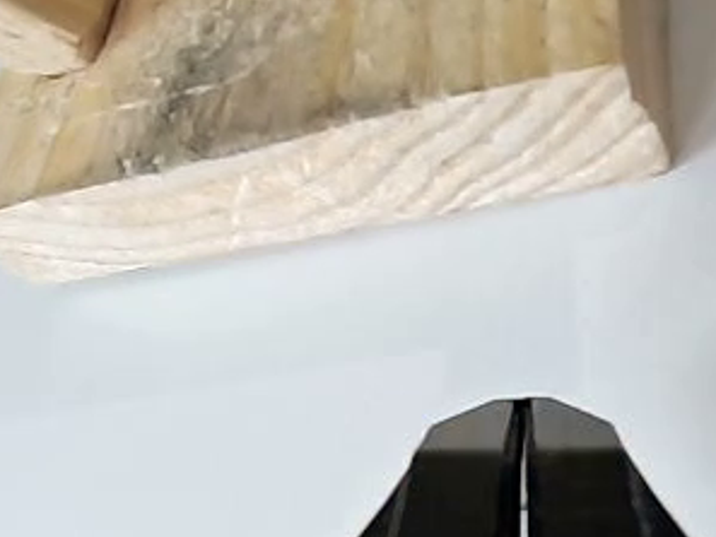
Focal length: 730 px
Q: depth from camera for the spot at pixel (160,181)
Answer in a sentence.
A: The z-distance from the camera to the spot at pixel (160,181) is 175 mm.
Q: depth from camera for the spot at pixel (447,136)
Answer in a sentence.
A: The z-distance from the camera to the spot at pixel (447,136) is 141 mm.
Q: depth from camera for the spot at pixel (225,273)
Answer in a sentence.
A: The z-distance from the camera to the spot at pixel (225,273) is 183 mm.
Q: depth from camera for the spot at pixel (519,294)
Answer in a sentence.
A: The z-distance from the camera to the spot at pixel (519,294) is 135 mm.
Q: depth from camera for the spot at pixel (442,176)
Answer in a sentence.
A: The z-distance from the camera to the spot at pixel (442,176) is 150 mm.
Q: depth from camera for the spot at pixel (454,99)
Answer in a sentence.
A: The z-distance from the camera to the spot at pixel (454,99) is 134 mm.
